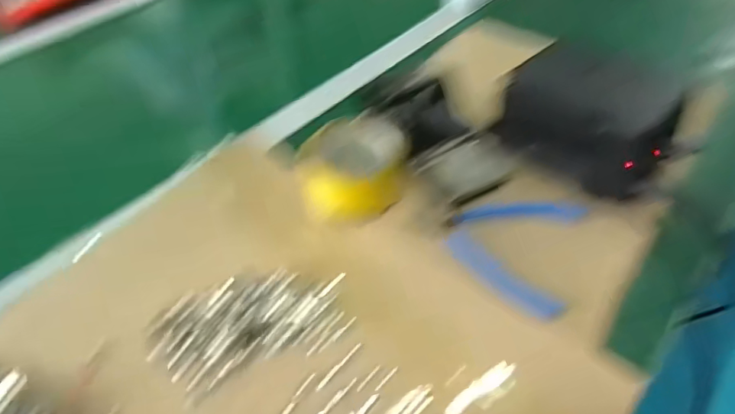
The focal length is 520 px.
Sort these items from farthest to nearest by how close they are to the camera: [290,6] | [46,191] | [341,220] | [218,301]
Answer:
1. [290,6]
2. [46,191]
3. [341,220]
4. [218,301]

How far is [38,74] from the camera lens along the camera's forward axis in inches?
39.42

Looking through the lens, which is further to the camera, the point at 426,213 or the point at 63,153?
the point at 63,153

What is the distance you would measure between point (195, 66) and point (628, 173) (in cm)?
112.8

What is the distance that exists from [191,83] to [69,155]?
1.179 feet

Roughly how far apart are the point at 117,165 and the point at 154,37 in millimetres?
311

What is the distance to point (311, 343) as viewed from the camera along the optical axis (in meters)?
0.39

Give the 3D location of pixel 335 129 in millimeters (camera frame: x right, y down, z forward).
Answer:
(-30, -72, 485)

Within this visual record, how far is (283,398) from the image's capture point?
0.36 m

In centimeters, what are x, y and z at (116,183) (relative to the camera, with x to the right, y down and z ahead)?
(-56.7, -5.3, 117.6)

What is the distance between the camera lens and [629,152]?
0.44 meters

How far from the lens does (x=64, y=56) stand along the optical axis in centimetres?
104.1

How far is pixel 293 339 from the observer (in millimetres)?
388

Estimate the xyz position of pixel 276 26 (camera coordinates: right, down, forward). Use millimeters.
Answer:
(-202, -403, 1161)

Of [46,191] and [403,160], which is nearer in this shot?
[403,160]

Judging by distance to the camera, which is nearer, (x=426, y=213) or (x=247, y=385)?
(x=247, y=385)

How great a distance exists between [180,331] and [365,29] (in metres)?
1.00

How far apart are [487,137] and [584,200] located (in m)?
0.10

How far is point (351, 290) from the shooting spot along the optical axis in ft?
1.34

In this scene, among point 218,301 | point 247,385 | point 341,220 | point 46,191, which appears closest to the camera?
point 247,385

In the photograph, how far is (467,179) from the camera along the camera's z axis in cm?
48.7

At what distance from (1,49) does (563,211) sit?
83.2 centimetres

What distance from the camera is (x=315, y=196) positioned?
47.1 centimetres
